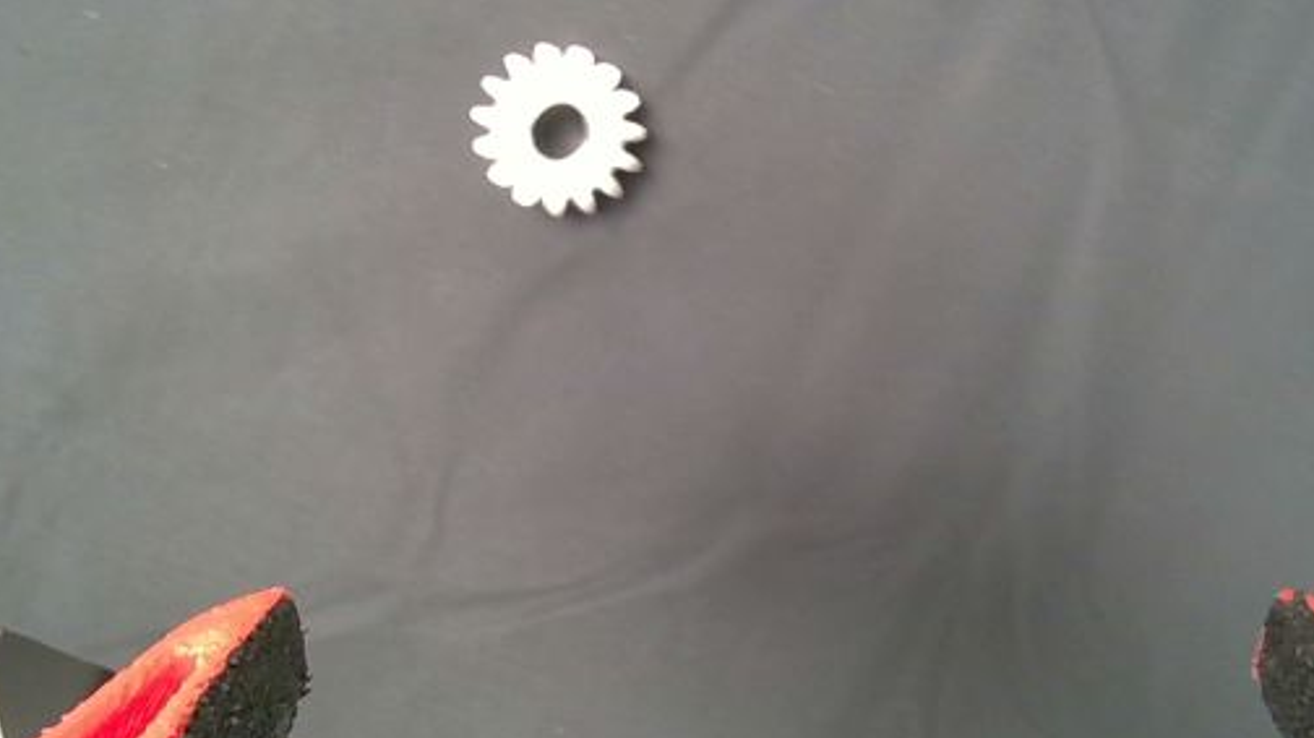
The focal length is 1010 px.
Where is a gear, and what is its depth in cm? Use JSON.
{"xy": [559, 123], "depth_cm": 26.1}
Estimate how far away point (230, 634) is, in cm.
8.6
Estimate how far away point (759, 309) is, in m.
0.286
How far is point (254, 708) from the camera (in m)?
0.087
